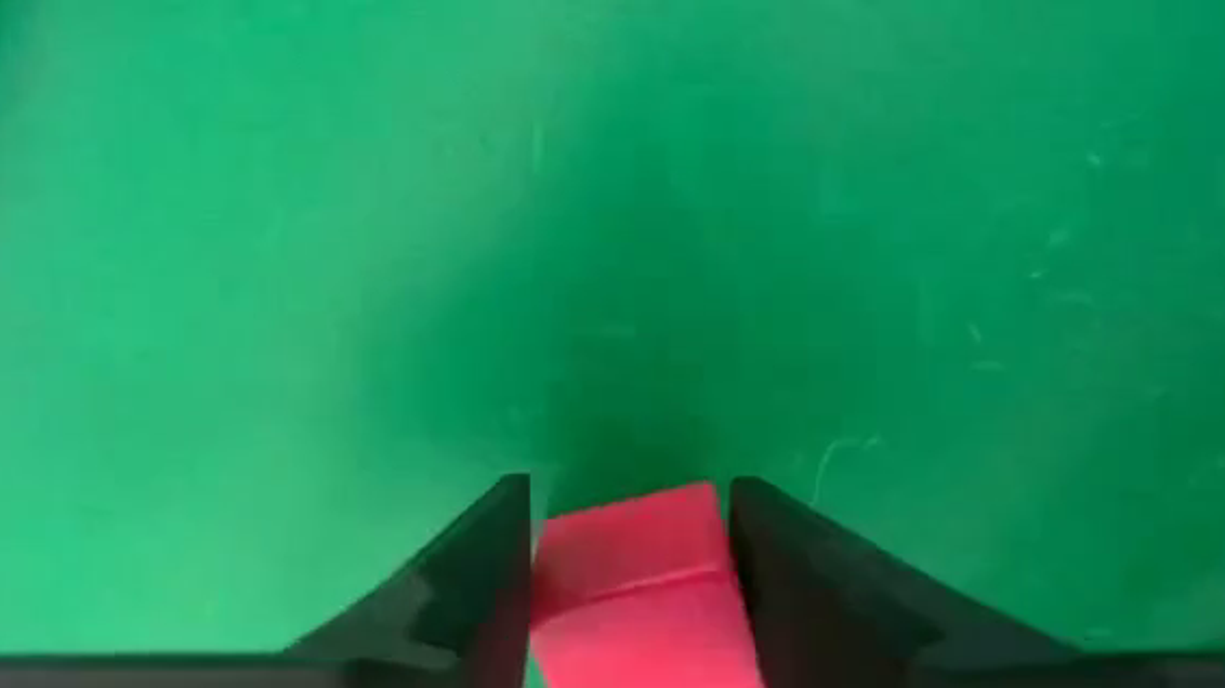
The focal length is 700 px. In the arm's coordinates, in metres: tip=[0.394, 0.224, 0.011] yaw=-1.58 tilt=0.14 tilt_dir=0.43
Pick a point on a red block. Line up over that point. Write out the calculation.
Red block: pixel (635, 624)
Where the gripper would land: (635, 518)
Gap right in the picture: about 0.000 m
Gap up in the picture: about -0.008 m
Picture right, in the arm's axes = (cos(yaw), sin(yaw)) = (cos(-1.58), sin(-1.58)) = (-0.009, -1.000)
Picture up, in the arm's axes = (-sin(yaw), cos(yaw)) = (1.000, -0.009)
Move = gap right * picture right + gap up * picture up = 0.000 * (-0.009, -1.000) + (-0.008) * (1.000, -0.009) = (-0.008, 0.000) m
Target = tip + move = (0.394, 0.224) + (-0.008, 0.000) = (0.386, 0.224) m
Distance to move = sqrt((-0.008)^2 + 0.000^2) = 0.008 m
Lined up before moving (within 0.02 m)? 0.008 < 0.02, so yes
